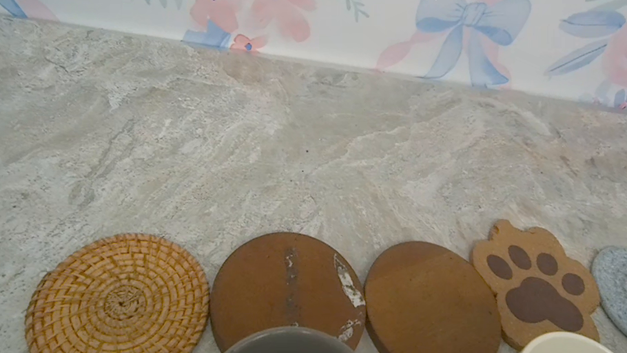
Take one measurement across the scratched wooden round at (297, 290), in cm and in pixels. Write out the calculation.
Physical size ≈ 10.6 cm
Endpoints: (212, 292), (360, 289)
Size in pixels = √((360 - 212)² + (292 - 289)²) = 148 px
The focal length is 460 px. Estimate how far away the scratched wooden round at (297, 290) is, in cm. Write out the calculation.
Distance from the camera = focal length · physical size / size in pixels = 460 · 10.6 / 148 = 32.9 cm
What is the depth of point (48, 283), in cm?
30.2
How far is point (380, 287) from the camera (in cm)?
35.5
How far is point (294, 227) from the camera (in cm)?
38.4
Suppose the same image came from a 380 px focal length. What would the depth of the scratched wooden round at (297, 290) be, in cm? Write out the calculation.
Distance from the camera = focal length · physical size / size in pixels = 380 · 10.6 / 148 = 27.2 cm
